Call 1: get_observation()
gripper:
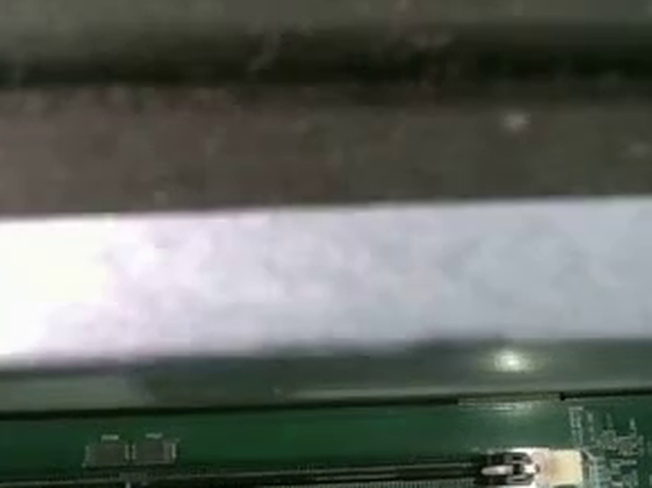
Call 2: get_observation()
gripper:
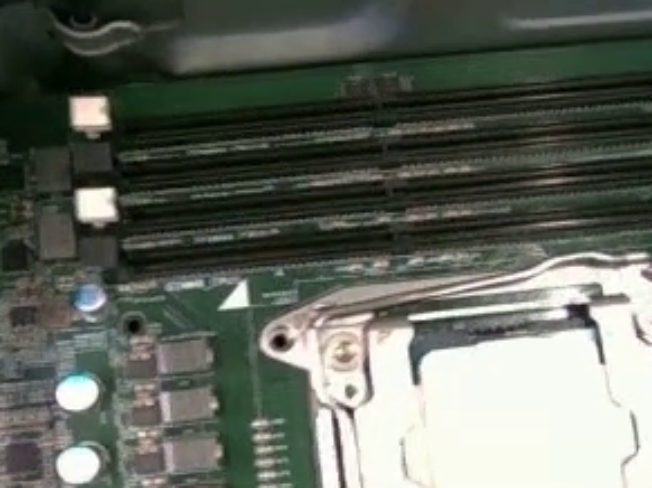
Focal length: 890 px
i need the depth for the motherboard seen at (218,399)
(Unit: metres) about 0.191 meters
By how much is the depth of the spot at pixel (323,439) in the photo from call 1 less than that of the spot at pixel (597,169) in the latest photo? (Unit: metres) 0.033 meters
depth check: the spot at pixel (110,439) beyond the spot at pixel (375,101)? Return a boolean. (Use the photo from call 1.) true
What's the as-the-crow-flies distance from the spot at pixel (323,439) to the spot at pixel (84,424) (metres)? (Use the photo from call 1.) about 0.048 meters
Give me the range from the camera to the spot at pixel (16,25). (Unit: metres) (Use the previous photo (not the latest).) about 0.030 meters
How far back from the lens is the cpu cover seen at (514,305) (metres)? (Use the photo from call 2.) about 0.198 meters
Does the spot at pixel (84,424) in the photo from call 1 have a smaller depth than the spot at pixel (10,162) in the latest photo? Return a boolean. true
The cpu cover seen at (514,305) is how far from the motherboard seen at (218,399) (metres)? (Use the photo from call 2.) about 0.068 meters
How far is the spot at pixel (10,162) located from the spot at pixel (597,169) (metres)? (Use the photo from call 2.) about 0.134 meters
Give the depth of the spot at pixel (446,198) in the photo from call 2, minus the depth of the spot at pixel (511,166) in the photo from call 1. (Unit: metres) 0.172 meters
